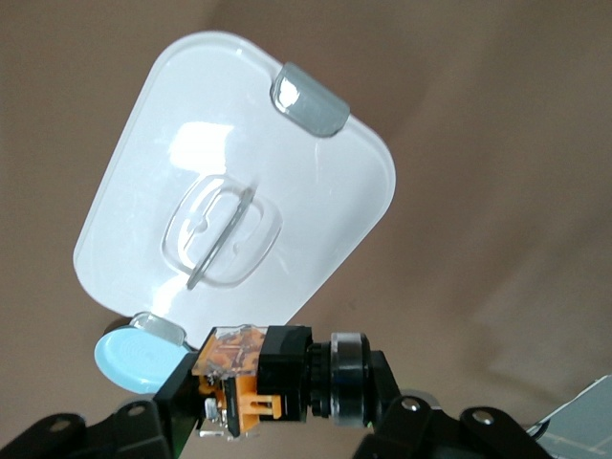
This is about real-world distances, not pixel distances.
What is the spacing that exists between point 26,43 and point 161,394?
0.487 metres

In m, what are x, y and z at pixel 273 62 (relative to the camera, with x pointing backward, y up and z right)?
(-0.292, 0.133, -0.028)

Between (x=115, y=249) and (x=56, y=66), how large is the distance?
0.243m

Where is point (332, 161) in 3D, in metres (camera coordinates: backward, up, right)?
(-0.322, 0.061, 0.021)

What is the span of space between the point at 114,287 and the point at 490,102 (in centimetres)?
48.4

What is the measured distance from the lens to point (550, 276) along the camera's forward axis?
1.878ft

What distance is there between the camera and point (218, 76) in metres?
0.287

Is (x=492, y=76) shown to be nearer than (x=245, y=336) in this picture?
No

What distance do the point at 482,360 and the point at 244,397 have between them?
26.13 inches

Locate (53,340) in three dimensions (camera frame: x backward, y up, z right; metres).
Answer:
(-0.667, -0.200, -0.464)

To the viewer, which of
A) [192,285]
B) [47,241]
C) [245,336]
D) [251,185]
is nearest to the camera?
[245,336]

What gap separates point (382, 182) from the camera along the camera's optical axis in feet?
1.093

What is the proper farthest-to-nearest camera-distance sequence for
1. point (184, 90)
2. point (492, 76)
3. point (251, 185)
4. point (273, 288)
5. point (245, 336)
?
point (492, 76) > point (273, 288) > point (251, 185) > point (184, 90) > point (245, 336)

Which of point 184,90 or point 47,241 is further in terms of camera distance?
point 47,241

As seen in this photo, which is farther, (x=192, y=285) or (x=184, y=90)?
(x=192, y=285)

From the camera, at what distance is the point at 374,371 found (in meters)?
0.135

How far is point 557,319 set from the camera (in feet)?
2.027

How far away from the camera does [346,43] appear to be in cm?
41.6

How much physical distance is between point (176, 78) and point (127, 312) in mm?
265

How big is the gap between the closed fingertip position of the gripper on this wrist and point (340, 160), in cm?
20.3

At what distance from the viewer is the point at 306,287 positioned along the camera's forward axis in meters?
0.401

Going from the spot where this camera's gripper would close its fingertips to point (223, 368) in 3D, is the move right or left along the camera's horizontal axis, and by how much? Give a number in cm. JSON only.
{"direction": "left", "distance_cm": 2.0}

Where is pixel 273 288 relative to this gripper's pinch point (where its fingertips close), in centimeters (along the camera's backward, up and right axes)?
(-23.6, -0.2, -2.7)

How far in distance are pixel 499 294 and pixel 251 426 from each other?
0.565 metres

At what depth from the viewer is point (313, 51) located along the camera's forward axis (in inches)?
16.54

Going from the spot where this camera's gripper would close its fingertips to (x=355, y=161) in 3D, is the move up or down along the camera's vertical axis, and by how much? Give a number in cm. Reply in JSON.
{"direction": "up", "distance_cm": 12.0}

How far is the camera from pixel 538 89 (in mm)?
435
